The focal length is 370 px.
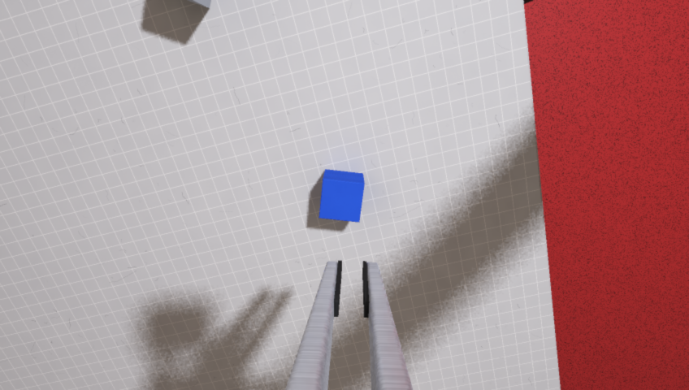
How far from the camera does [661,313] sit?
3.824ft

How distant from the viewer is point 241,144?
27.9 cm

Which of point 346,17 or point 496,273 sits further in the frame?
point 496,273

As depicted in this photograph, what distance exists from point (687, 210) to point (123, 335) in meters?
1.396

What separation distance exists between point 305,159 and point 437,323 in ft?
0.609

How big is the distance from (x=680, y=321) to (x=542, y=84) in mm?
913

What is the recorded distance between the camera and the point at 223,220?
0.298 m

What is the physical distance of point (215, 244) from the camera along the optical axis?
0.305 m

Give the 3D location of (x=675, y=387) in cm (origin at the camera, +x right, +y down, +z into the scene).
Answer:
(113.1, 65.9, 125.5)

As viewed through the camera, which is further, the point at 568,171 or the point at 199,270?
the point at 568,171

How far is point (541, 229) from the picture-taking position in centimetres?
29.7

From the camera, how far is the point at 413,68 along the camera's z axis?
261 millimetres

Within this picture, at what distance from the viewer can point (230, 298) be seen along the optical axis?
0.321 m

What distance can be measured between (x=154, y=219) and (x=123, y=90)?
10.1 cm

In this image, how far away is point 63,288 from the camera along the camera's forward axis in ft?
1.049

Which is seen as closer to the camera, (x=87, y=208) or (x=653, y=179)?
(x=87, y=208)

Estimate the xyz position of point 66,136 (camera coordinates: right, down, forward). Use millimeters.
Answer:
(-211, -45, 279)
